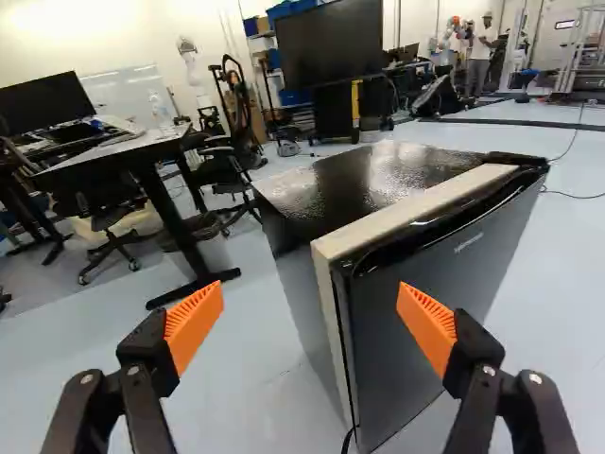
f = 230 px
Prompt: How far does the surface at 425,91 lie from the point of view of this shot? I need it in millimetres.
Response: About 4652 mm from the camera.

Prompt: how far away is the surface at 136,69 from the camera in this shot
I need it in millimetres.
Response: I'd estimate 3246 mm.

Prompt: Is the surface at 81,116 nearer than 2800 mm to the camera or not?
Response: yes

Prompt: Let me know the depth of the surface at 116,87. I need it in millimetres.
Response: That's 3198 mm.

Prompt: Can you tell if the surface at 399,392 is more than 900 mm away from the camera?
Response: no

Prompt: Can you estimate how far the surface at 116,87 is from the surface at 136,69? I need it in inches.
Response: About 15.5 in apart.

